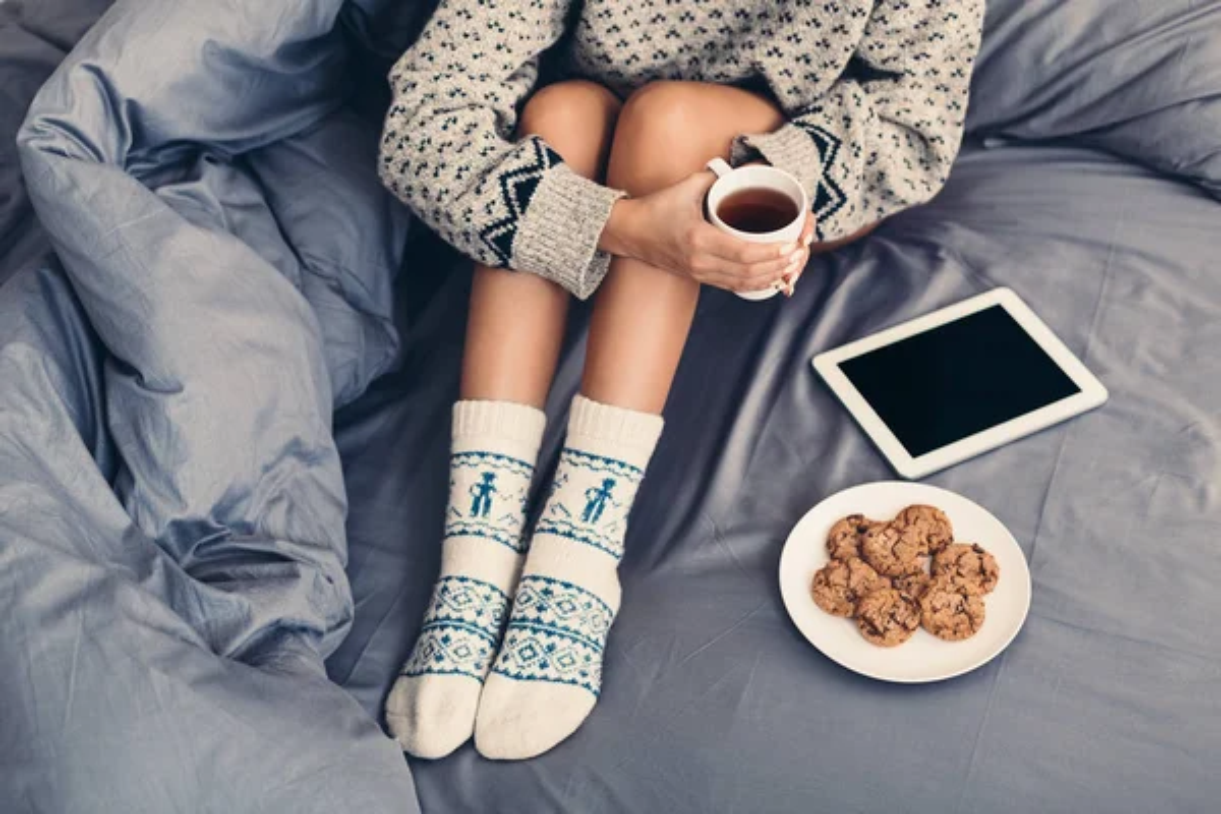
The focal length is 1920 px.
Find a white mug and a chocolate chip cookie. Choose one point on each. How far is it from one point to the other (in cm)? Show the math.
White mug: pixel (758, 182), depth ≈ 186.8 cm
Chocolate chip cookie: pixel (845, 585), depth ≈ 190.1 cm
Gap in the image plane ≈ 40.5 cm
Depth gap = 190.1 − 186.8 = 3.3 cm
Straight-line distance = √(gap in the image plane² + depth gap²) = √(40.5² + 3.3²) = 40.6 cm
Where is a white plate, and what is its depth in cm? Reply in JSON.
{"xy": [922, 644], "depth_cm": 187.6}
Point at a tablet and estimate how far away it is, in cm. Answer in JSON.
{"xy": [959, 383], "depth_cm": 203.6}
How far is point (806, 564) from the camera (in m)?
1.944
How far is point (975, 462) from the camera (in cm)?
200.3
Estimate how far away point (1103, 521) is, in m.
1.935
